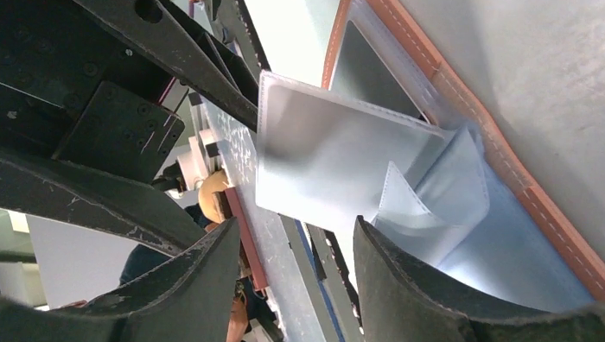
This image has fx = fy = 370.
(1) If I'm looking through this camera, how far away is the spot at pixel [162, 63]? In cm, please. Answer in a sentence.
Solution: The spot at pixel [162, 63] sits about 13.3 cm away.
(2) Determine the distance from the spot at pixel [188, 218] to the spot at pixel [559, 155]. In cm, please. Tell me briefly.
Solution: Close to 14.5 cm.
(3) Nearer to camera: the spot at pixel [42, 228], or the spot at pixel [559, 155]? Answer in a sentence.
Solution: It's the spot at pixel [559, 155].
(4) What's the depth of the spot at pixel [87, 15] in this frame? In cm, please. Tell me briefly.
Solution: 12.9 cm from the camera.
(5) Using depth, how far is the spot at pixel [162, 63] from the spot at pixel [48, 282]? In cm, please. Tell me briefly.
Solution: Just about 210.7 cm.
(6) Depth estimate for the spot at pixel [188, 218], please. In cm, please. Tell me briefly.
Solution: 17.4 cm.
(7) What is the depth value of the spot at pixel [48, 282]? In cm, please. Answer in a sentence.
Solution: The depth is 177.2 cm.
